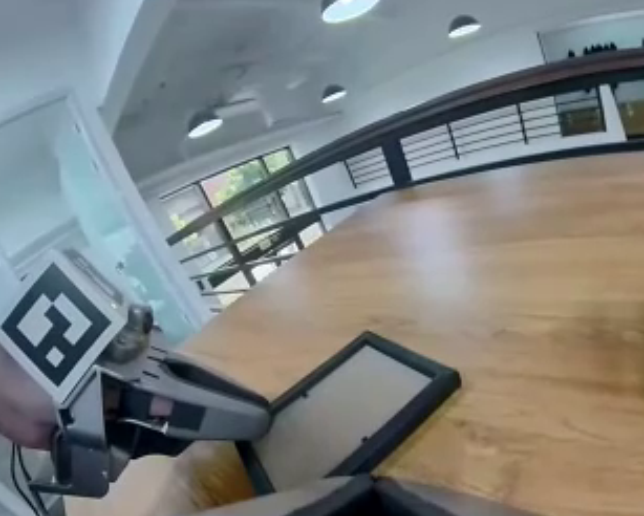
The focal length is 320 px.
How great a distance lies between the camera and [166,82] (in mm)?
4050

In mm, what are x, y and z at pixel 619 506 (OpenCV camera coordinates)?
(131, 105, 74)

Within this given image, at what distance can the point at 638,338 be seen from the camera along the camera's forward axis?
14.6 centimetres

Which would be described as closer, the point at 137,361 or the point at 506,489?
the point at 506,489

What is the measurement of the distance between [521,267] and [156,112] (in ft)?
16.434

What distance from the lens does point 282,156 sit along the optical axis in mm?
6015

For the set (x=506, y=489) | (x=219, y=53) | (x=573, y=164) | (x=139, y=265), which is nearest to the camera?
(x=506, y=489)

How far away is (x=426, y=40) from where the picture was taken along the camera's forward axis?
15.499 feet

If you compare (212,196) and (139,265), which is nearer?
(139,265)

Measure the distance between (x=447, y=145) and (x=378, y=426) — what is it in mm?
6300

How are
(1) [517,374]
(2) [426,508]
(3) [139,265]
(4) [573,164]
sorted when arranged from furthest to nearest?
(3) [139,265]
(4) [573,164]
(1) [517,374]
(2) [426,508]

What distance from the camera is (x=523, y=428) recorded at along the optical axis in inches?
5.44

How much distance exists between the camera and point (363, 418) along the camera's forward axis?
19.4cm

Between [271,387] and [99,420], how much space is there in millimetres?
166

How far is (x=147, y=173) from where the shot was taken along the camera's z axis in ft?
14.176

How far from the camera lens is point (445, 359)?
0.727 feet

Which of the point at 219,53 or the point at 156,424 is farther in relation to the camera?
the point at 219,53

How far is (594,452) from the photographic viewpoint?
0.339ft

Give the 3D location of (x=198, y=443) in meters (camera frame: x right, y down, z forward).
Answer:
(-0.123, 0.168, 0.260)

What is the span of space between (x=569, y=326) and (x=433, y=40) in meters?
6.040

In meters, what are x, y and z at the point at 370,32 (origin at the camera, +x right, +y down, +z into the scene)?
(0.652, -3.672, 4.732)

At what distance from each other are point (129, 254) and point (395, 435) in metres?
2.958

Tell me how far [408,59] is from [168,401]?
6.311m
